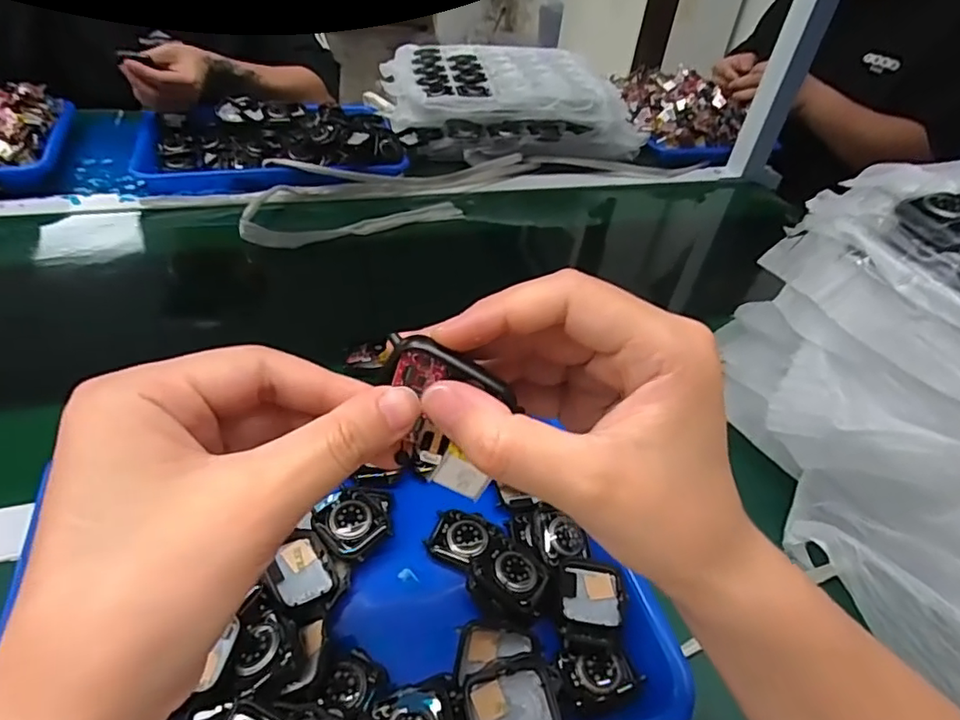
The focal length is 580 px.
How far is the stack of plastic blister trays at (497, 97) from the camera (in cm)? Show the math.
Edge pixels: (386, 111), (628, 111)
True span: about 35.7 cm
Apparent span = 628 - 386 = 242 px
Depth = focal length * true span / apparent span = 580 * 35.7 / 242 = 85.6 cm
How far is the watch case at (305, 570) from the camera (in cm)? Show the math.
Edge pixels: (286, 542), (322, 598)
True span: about 3.7 cm
Apparent span = sqrt((322 - 286)^2 + (598 - 542)^2) = 67 px
Depth = focal length * true span / apparent span = 580 * 3.7 / 67 = 32.0 cm
